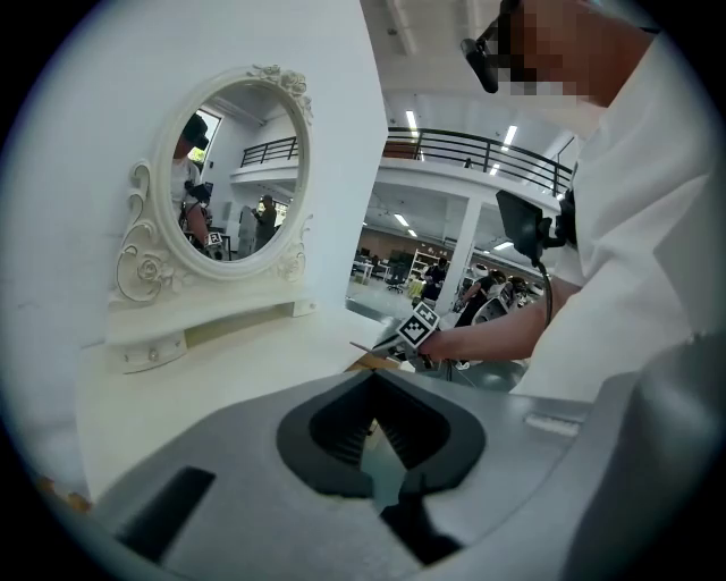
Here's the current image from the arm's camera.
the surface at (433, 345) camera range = 15.1in
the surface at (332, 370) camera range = 18.2in
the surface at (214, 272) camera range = 16.8in
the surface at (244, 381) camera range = 12.6in
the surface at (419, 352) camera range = 16.0in
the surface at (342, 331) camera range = 27.5in
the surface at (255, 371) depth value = 14.3in
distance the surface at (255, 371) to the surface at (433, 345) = 17.6in
